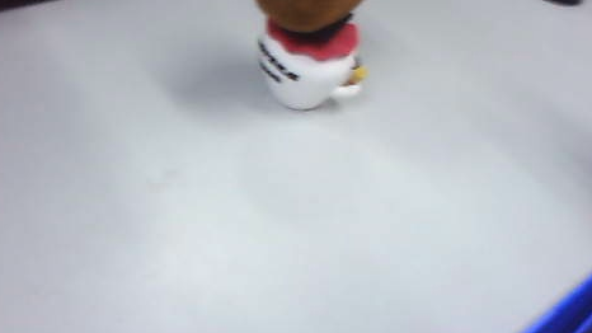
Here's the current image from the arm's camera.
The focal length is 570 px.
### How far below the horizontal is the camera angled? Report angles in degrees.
43

